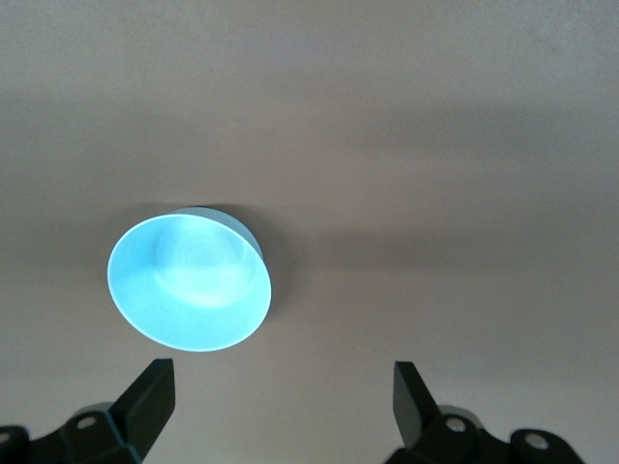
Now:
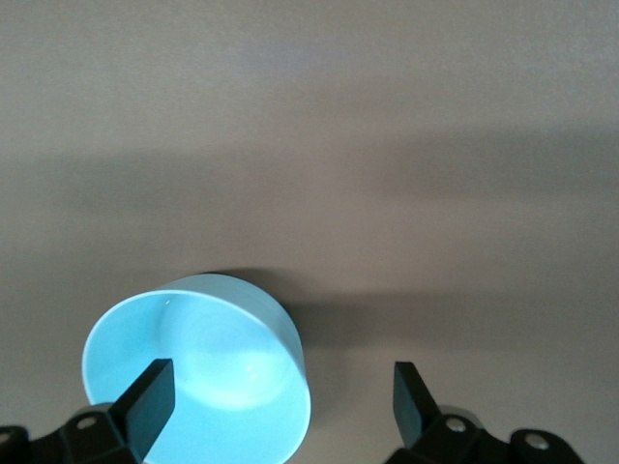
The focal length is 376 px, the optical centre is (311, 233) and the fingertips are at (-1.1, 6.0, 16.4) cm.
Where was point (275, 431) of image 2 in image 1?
[240, 319]
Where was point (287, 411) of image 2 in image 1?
[251, 306]
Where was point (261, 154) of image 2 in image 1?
[247, 120]
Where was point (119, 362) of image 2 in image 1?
[126, 274]
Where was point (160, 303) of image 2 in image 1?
[159, 228]
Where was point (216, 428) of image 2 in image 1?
[198, 320]
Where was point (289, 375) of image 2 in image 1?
[253, 282]
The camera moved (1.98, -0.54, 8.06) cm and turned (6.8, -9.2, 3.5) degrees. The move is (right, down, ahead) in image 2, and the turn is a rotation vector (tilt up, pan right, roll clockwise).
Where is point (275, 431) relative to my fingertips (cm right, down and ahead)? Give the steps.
Same point in image 1: (240, 319)
Lens distortion: small
Without the rotation = (240, 319) rotated by (-6.8, 9.2, -3.5) degrees = (307, 368)
Shift in y = 368 − 431 = -63 px
Pixels from centre = 368 − 233 = 135 px
Depth = (focal length × move down − pixels from centre × move ahead) ÷ shift = (376 × (-0.54) − 135 × 8.06) ÷ (-63) = (-203.04 − 1088.1) ÷ (-63) = -1291.14 ÷ (-63) = 20.5 cm
Right of the camera = (x − centre x) × depth ÷ focal length = (275 − 311) × 20.5 ÷ 376 = -2.0 cm
Down from the camera = (y − centre y) × depth ÷ focal length = (431 − 233) × 20.5 ÷ 376 = 10.8 cm
From the fingertips = (right, down, depth) − fingertips = (-2.0, 10.8, 20.5) − (-1.1, 6.0, 16.4) = (-0.9, 4.8, 4.1) cm
Between the fingers? no
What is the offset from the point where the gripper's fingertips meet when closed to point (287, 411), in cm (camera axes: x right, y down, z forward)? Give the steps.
Same point in image 1: (251, 306)
Lens distortion: small
Without the rotation = (251, 306) rotated by (-6.8, 9.2, -3.5) degrees = (317, 354)
Shift in y = 354 − 411 = -57 px
Pixels from centre = 354 − 233 = 121 px
Depth = (focal length × move down − pixels from centre × move ahead) ÷ shift = (376 × (-0.54) − 121 × 8.06) ÷ (-57) = (-203.04 − 975.26) ÷ (-57) = -1178.3 ÷ (-57) = 20.7 cm
Right of the camera = (x − centre x) × depth ÷ focal length = (287 − 311) × 20.7 ÷ 376 = -1.3 cm
Down from the camera = (y − centre y) × depth ÷ focal length = (411 − 233) × 20.7 ÷ 376 = 9.8 cm
From the fingertips = (right, down, depth) − fingertips = (-1.3, 9.8, 20.7) − (-1.1, 6.0, 16.4) = (-0.2, 3.8, 4.3) cm
Between the fingers? no
